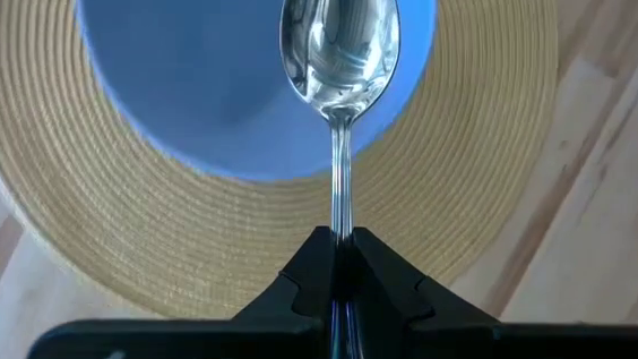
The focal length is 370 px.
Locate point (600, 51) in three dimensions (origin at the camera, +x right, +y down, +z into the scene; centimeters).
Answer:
(20.4, -9.3, 26.7)

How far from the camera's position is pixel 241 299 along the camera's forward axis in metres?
0.247

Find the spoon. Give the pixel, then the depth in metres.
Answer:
[338,45], 0.114 metres

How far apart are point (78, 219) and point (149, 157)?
0.199ft

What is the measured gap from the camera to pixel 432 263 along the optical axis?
261 mm

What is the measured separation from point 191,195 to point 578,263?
11.28 inches

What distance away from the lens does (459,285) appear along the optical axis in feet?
0.870

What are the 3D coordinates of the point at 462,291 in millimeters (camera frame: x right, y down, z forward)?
(104, 82, 266)

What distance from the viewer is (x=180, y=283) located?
0.242 metres

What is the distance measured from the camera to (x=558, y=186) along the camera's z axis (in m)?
0.269

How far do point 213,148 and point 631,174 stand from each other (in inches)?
11.94

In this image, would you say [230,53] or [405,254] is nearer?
[230,53]

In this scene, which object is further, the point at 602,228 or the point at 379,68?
the point at 602,228

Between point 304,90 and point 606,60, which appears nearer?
point 304,90

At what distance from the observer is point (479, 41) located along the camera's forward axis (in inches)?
10.04

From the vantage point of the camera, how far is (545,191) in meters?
0.268

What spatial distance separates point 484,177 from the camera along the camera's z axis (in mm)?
262

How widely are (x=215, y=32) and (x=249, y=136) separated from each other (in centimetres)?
7.8
